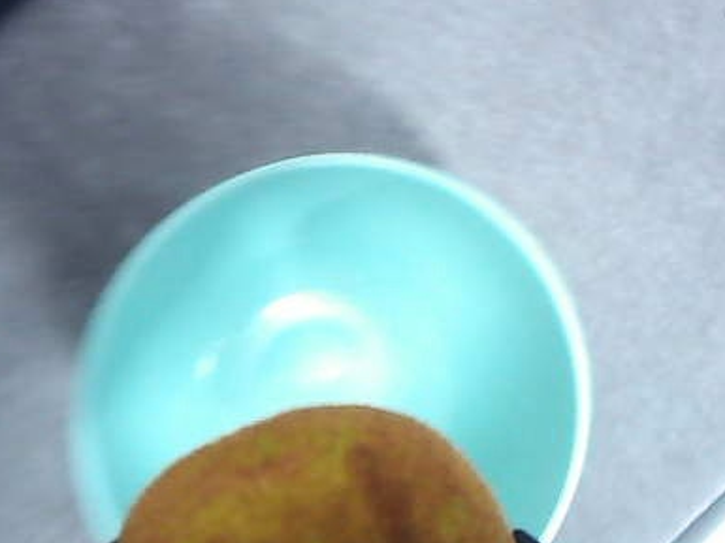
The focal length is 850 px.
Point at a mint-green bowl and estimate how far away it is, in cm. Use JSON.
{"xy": [321, 278], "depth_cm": 24.3}
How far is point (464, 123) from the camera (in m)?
0.259
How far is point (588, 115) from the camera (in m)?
0.261
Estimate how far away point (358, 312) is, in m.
0.250
